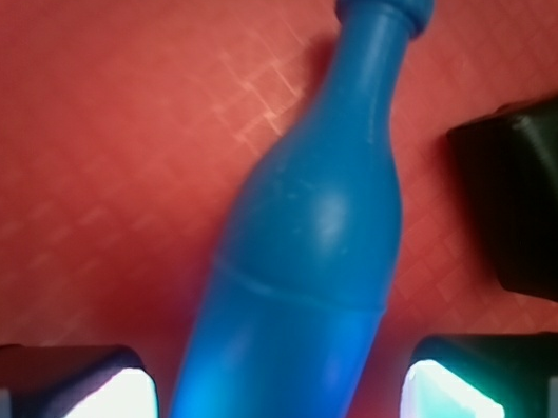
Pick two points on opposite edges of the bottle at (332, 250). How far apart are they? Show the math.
True size ~ 2.9 cm
Endpoints: (230, 218), (394, 270)
Size in the image = sqrt((394 - 230)**2 + (270 - 218)**2) = 172 px
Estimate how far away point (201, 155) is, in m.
0.077
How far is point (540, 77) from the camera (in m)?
0.083
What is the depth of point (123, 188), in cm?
7.6
